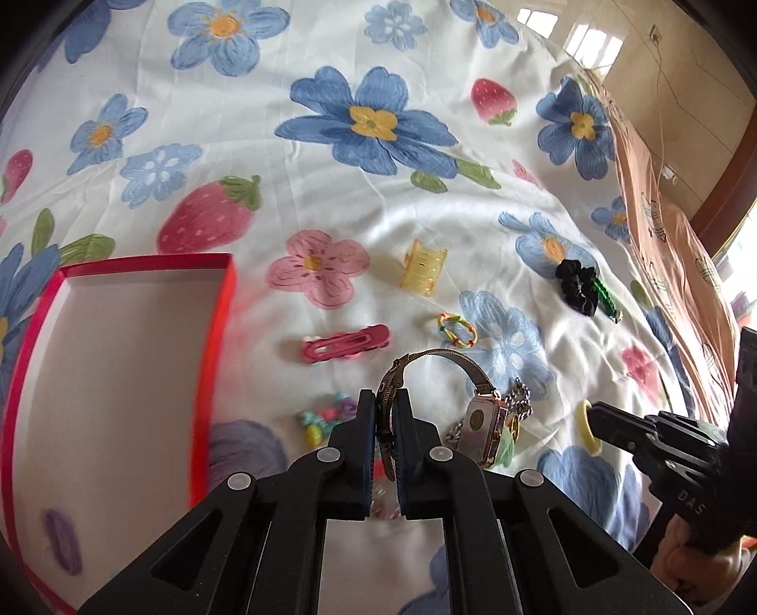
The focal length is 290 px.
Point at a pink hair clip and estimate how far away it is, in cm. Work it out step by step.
Pixel: (345, 342)
Endpoints: (301, 353), (389, 336)
Apparent size = √((389 - 301)² + (353 - 336)²) = 90 px
Physical size ≈ 5.9 cm
Distance from the camera = focal length · physical size / apparent size = 290 · 5.9 / 90 = 19.0 cm
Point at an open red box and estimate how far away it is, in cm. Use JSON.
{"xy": [213, 353], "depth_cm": 15.2}
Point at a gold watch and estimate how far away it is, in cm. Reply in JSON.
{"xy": [480, 431], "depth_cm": 12.0}
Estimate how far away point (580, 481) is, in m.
0.16
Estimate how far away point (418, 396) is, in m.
0.19
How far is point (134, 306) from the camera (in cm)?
16.8
